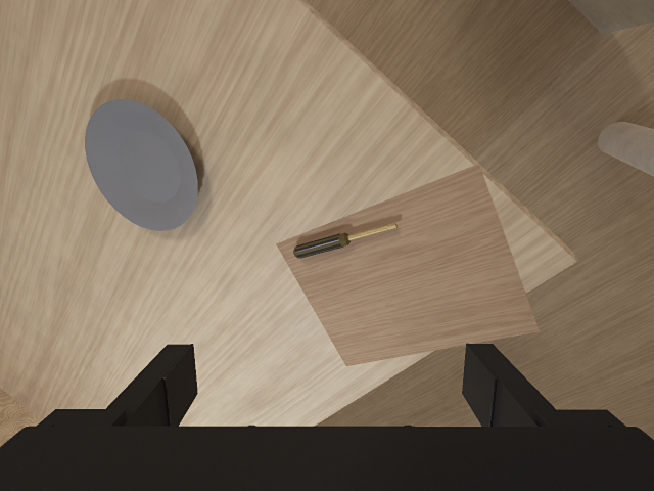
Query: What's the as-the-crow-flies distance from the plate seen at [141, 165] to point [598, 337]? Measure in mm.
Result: approx 1521 mm
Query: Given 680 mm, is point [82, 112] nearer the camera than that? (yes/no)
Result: yes
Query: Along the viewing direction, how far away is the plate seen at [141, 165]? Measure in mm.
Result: It's roughly 465 mm from the lens.
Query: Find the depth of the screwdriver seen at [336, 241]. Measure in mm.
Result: 417 mm, roughly.
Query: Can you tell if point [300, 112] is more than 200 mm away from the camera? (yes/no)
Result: yes
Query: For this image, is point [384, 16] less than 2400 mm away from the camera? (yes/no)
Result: yes
